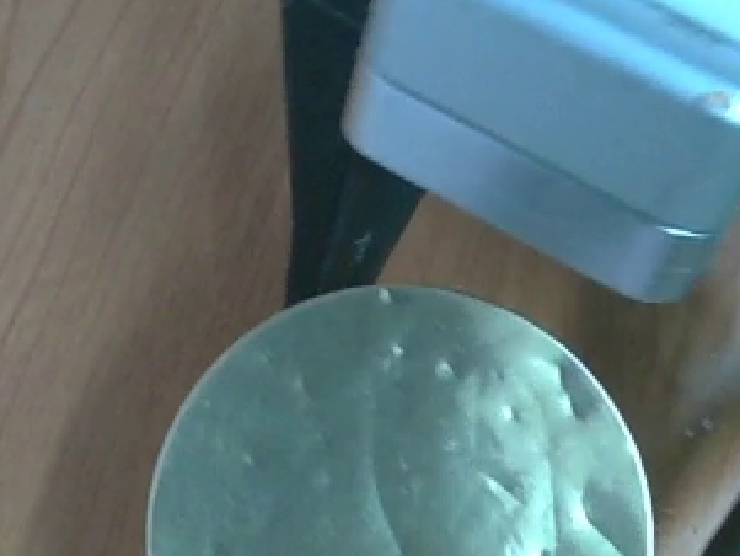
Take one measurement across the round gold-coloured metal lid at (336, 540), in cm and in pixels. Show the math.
Real size: about 8.1 cm
Edge pixels: (148, 540), (652, 540)
Size in pixels = 652 - 148 = 504 px
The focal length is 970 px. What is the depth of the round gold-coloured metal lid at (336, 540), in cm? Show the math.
Distance = focal length * real size / size in pixels = 970 * 8.1 / 504 = 15.6 cm
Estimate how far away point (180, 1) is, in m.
0.252
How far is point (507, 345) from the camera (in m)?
0.163
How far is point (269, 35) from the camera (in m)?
0.251
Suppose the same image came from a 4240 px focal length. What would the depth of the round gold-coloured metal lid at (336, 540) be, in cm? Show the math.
Distance = focal length * real size / size in pixels = 4240 * 8.1 / 504 = 68.1 cm
